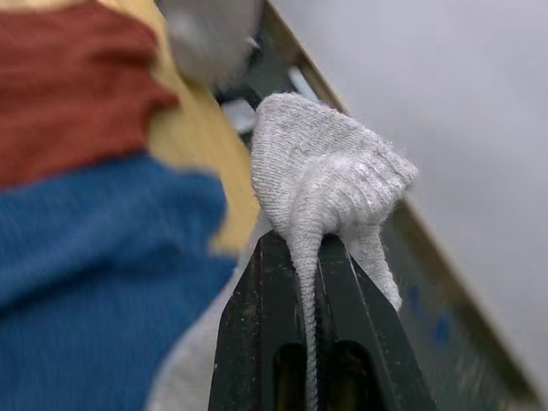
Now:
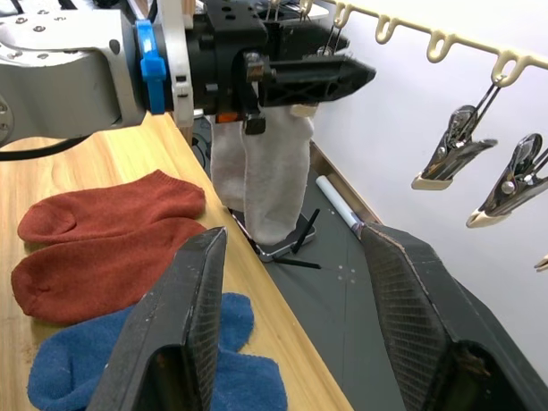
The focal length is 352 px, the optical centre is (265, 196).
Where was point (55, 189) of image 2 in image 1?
out of view
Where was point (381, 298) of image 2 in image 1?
on the gripper
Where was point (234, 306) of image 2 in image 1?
[198, 184]
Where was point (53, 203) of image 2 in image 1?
out of view
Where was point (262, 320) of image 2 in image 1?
[234, 204]
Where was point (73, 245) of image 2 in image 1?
out of view
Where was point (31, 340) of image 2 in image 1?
out of view
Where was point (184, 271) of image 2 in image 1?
on the gripper
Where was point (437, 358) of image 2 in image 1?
on the gripper
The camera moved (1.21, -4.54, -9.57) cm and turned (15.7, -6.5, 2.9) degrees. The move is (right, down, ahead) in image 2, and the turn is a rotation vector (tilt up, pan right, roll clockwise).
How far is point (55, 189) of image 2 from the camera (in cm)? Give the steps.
Same point in image 1: out of view, so can't triangulate
Depth by eye ≈ 43.1 cm
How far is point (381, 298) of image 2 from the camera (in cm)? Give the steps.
Same point in image 1: it moves with the camera, so can't triangulate
Depth by eye ≈ 8.8 cm
